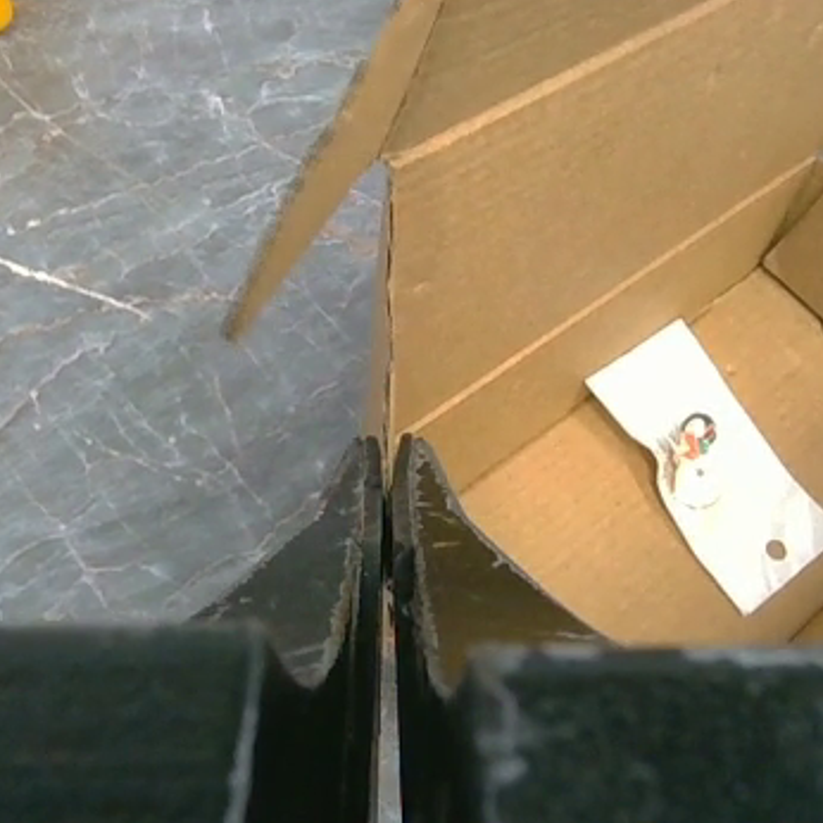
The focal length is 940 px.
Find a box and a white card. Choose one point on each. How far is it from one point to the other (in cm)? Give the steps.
Box: pixel (605, 89), depth: about 14.9 cm
White card: pixel (748, 517), depth: about 26.4 cm
Gap in the image plane: about 11.1 cm
Depth gap = 26.4 - 14.9 = 11.5 cm
Distance = sqrt(gap in the image plane^2 + depth gap^2) = sqrt(11.1^2 + 11.5^2) = 16.0 cm
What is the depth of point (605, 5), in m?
0.126
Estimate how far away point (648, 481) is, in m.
0.267
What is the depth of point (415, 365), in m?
0.176
